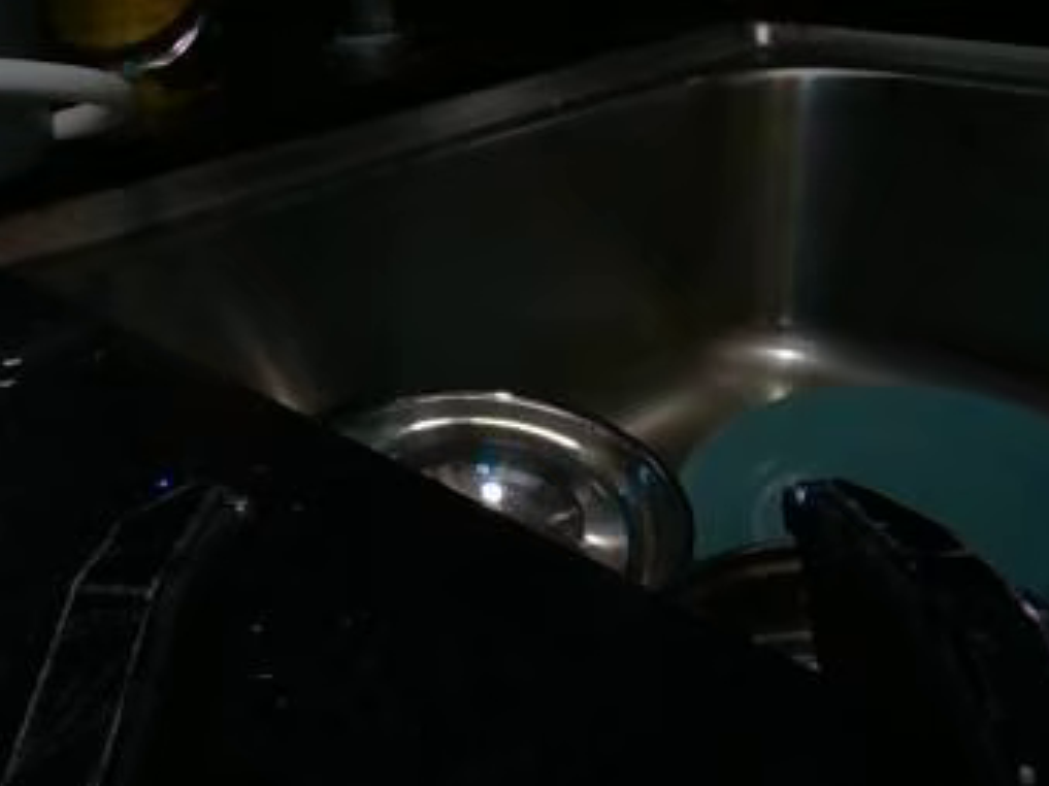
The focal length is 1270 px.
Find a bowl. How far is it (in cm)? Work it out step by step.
Location: (515, 484)
Endpoints: (408, 396), (693, 538)
Apparent span = √((693 - 408)² + (538 - 396)²) = 318 px
Actual span ≈ 14.2 cm
Distance = focal length × actual span / apparent span = 1270 × 14.2 / 318 = 56.7 cm
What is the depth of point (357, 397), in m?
0.579
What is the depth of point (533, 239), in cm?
62.8
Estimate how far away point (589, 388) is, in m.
0.677
